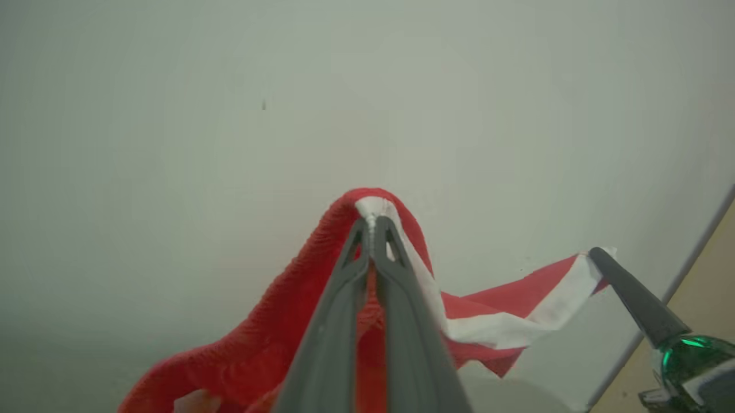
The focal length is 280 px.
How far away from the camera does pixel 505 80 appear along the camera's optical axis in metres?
0.419

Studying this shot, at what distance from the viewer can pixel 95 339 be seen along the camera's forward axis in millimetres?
329

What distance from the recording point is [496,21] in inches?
15.08

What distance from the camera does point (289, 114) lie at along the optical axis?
1.099 ft

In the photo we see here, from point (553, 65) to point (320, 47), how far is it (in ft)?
1.232

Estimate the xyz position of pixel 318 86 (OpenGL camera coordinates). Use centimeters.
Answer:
(-6.0, 16.1, -33.6)

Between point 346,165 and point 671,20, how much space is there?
687 millimetres

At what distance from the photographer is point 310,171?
367mm

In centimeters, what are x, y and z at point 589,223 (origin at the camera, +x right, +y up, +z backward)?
(49.2, -1.1, -60.8)

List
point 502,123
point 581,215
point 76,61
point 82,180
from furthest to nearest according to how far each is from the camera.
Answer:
point 581,215, point 502,123, point 82,180, point 76,61

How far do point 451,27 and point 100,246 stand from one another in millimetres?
508

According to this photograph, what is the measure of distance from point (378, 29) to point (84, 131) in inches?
13.37

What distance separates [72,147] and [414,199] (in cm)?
41.4

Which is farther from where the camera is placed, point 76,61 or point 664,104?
point 664,104

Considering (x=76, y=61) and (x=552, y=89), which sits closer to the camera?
(x=76, y=61)

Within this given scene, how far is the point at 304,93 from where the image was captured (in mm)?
334

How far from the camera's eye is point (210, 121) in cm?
30.7

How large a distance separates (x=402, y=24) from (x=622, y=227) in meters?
0.687

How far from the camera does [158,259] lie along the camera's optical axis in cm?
33.1

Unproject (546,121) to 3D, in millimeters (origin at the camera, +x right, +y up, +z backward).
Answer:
(309, 168, -475)

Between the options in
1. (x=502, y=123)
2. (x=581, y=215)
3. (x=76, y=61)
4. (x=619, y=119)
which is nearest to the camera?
(x=76, y=61)

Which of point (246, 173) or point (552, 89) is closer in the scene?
point (246, 173)

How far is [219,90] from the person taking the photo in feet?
0.989
